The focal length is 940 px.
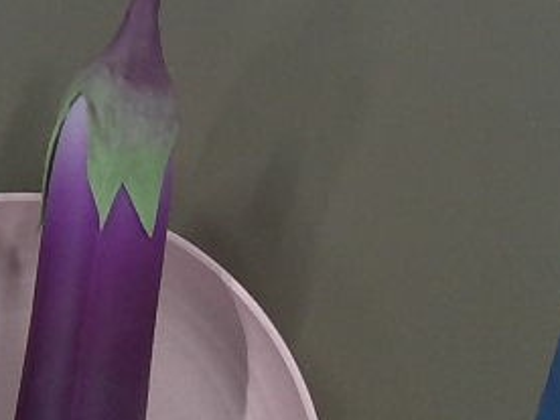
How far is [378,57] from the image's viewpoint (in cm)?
34.1

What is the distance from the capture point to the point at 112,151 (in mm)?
263

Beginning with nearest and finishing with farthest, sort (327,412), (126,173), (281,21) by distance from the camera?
(126,173), (327,412), (281,21)

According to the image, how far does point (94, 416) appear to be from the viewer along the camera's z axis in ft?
0.890

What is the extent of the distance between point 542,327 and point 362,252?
2.66 inches

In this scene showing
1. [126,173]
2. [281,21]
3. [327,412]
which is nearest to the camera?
[126,173]

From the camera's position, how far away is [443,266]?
1.080 ft

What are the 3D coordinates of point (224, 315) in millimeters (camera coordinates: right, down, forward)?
(-18, 35, 309)

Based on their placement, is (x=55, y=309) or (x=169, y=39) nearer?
(x=55, y=309)

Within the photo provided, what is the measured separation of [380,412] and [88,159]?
135 mm

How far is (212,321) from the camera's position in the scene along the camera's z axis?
314mm

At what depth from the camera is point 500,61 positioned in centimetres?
34.1

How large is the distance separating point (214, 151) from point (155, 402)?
0.090m

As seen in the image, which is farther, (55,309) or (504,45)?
(504,45)

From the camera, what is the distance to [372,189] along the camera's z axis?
13.13 inches

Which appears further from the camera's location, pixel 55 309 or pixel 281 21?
pixel 281 21

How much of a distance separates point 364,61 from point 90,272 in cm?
13.2

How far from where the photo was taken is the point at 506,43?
1.120ft

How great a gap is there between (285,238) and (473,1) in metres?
0.109

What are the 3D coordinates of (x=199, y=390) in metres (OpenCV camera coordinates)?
(-0.027, 0.062, 0.318)

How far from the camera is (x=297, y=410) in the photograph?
29.7 cm

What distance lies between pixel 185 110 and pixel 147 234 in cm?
8.0

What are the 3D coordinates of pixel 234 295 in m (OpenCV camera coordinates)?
(-0.015, 0.027, 0.299)
